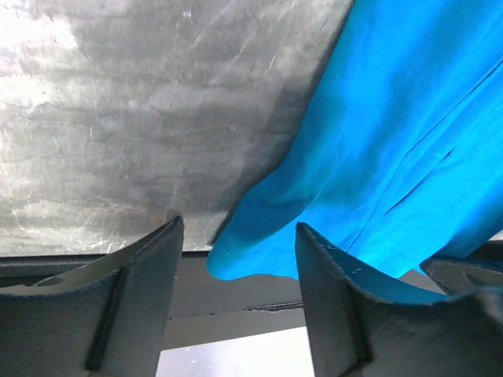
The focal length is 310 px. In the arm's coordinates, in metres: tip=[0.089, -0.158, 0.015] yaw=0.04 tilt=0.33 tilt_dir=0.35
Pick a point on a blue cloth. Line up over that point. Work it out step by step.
Blue cloth: pixel (391, 169)
Going straight down, the gripper lands at: (238, 227)
Gap right in the picture ≈ 0.079 m
Gap up in the picture ≈ 0.018 m
Picture right, in the arm's axes = (cos(yaw), sin(yaw)) = (cos(0.04), sin(0.04)) = (0.999, 0.040)
Picture up, in the arm's axes = (-sin(yaw), cos(yaw)) = (-0.040, 0.999)
Move = gap right · picture right + gap up · picture up = 0.079 · (0.999, 0.040) + 0.018 · (-0.040, 0.999) = (0.078, 0.021) m
New position = tip + move = (0.089, -0.158) + (0.078, 0.021) = (0.167, -0.137) m
Distance to move = √(0.078² + 0.021²) = 0.081 m
Lined up before moving (within 0.02 m)? 0.081 ≥ 0.02, so no
